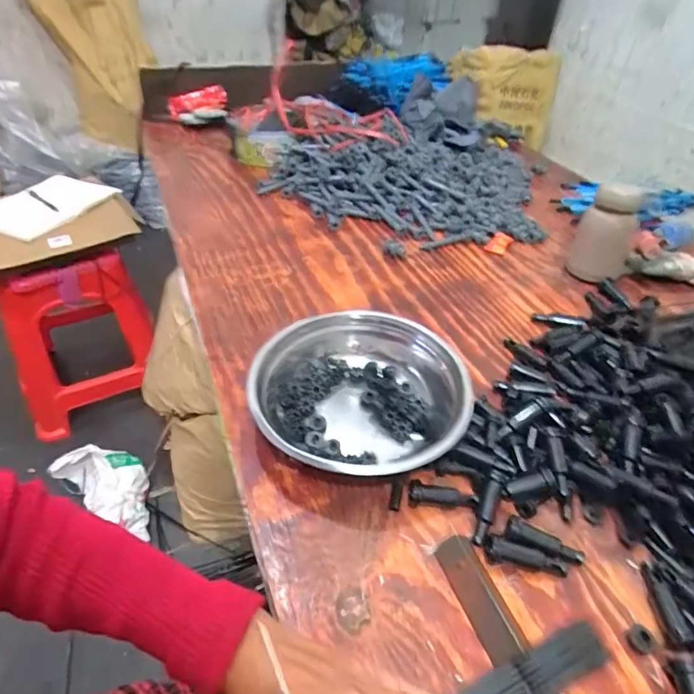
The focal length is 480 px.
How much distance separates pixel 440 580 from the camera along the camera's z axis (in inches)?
16.10

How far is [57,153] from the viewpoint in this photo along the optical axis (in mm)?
2100

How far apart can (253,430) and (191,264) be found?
0.338 metres

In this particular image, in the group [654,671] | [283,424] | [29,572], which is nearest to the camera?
[29,572]

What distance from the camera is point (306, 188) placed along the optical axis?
97.5 cm

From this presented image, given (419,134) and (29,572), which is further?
(419,134)

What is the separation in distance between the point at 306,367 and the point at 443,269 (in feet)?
1.096

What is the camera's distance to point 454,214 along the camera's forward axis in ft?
2.856

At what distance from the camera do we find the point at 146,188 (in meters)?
2.267

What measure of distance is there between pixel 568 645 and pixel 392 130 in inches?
40.47

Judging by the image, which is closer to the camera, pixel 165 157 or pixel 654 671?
pixel 654 671

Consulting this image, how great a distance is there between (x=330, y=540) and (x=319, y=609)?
57 millimetres

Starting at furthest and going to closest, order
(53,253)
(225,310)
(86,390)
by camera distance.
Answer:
(86,390) → (53,253) → (225,310)

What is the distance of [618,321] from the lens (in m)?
0.675

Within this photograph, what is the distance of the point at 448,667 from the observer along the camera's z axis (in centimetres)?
36.5

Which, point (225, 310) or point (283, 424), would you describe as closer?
point (283, 424)

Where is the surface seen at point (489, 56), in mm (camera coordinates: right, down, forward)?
(634, -1296, 2128)

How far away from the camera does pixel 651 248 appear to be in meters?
0.782

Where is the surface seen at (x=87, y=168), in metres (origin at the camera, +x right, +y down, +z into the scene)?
(-1.167, -0.803, 2.159)

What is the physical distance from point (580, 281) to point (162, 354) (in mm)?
855

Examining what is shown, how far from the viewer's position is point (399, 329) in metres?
0.573

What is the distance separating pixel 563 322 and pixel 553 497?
29.3cm

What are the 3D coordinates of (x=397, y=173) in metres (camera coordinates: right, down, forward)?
(0.101, -0.345, 0.952)
